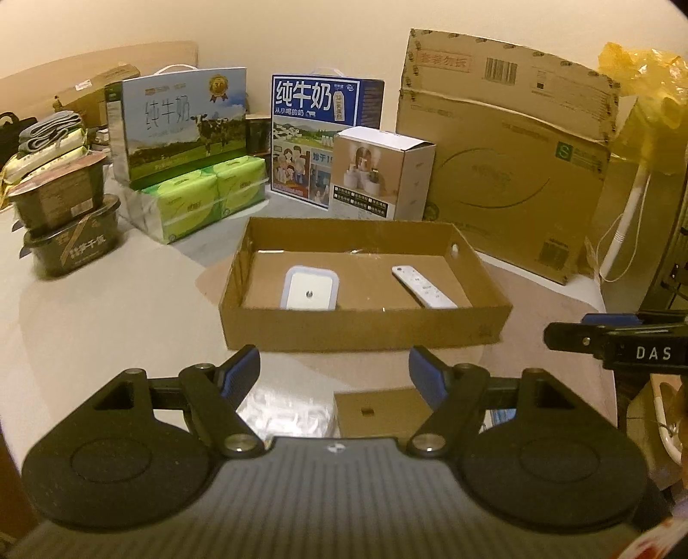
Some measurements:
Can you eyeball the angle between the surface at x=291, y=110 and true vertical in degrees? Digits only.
0
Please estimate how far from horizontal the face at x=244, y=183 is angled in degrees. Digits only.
88
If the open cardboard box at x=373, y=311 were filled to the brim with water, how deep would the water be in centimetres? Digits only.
6
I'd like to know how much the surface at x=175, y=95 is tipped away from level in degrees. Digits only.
90
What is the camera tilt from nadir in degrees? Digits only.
54
